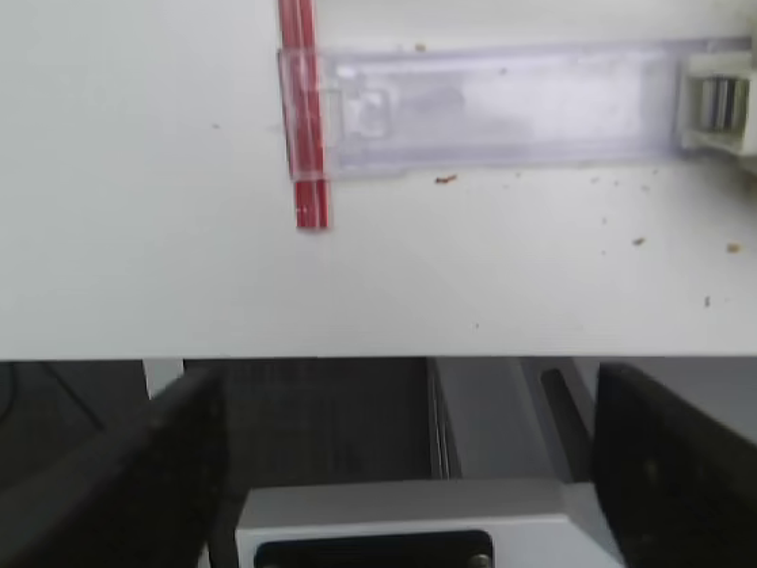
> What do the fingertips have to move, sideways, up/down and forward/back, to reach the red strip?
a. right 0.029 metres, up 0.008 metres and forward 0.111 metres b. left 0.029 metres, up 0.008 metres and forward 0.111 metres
b
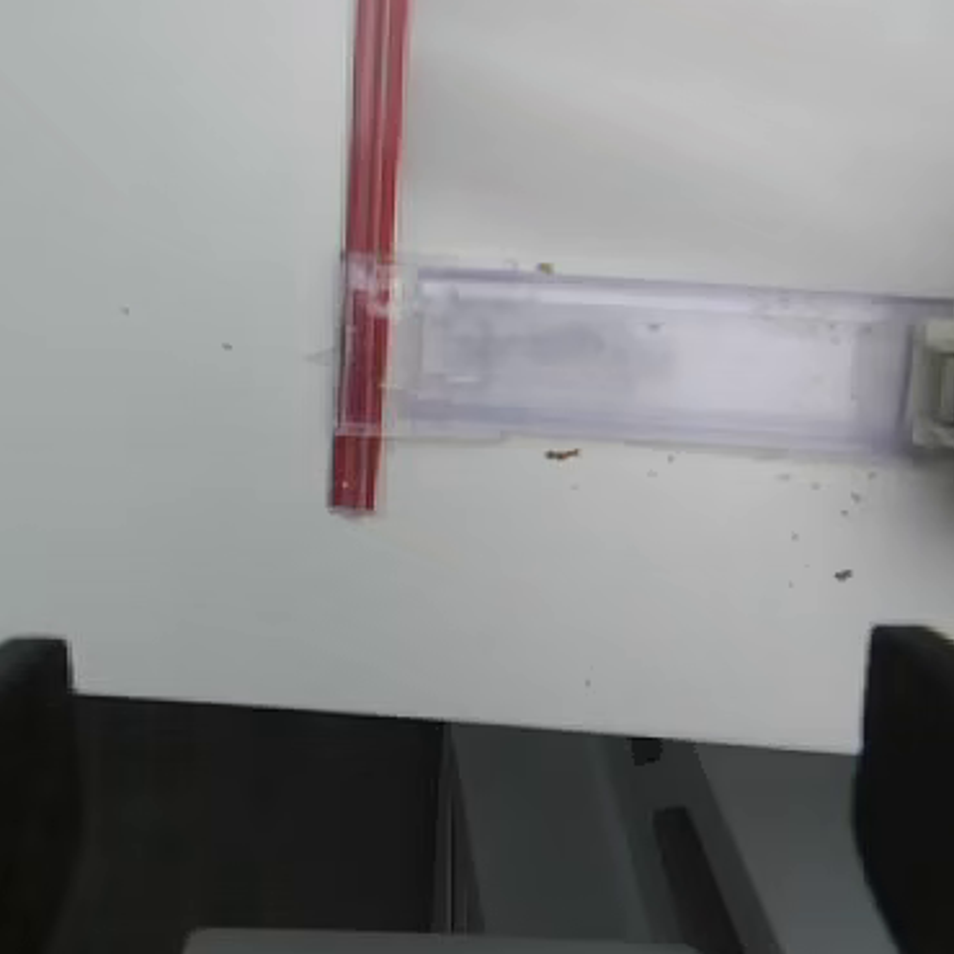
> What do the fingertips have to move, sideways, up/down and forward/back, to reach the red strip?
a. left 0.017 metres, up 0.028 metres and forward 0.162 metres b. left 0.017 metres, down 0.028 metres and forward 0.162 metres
a
